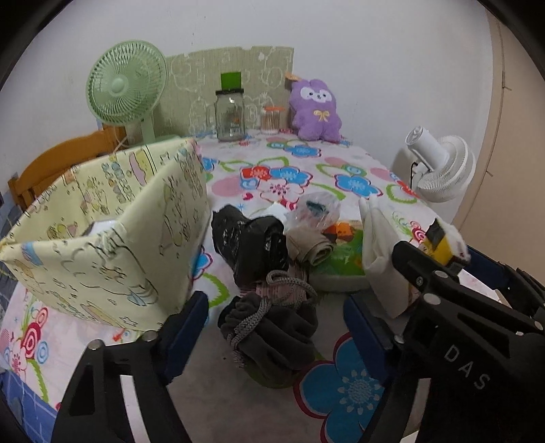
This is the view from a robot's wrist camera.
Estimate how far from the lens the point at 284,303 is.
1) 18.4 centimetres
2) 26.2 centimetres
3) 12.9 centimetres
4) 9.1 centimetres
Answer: 3)
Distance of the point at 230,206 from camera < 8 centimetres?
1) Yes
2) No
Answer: 2)
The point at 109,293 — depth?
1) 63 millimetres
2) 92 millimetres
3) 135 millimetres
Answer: 2)
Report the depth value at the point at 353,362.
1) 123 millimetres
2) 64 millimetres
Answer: 1)
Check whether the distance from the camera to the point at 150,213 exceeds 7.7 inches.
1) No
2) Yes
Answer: 1)
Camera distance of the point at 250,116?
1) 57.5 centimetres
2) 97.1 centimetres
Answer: 1)
